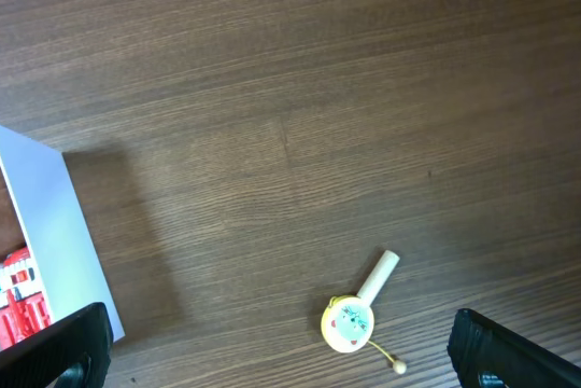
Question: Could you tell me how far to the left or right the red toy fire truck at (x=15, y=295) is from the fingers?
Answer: It's 20.1 cm left.

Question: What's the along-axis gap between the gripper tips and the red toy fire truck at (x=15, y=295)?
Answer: About 12.8 cm, forward only.

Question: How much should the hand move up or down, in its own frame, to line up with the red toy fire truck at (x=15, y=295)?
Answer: The gripper should go 10.5 cm down.

